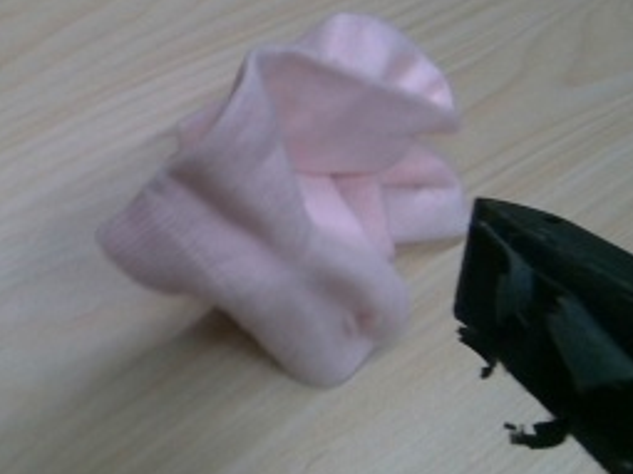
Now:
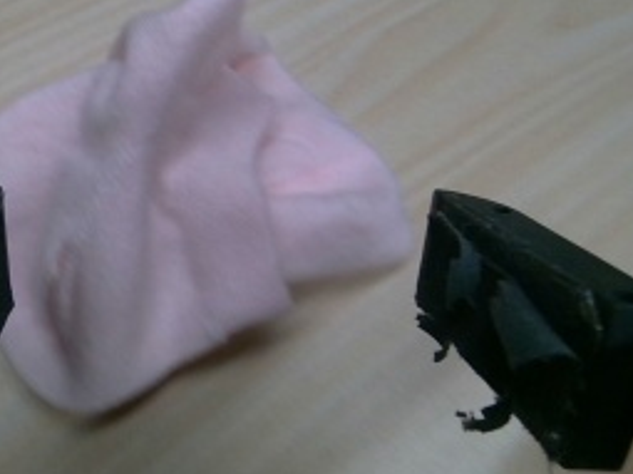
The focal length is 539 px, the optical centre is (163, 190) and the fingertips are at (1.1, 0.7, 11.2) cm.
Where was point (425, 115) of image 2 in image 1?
[473, 138]
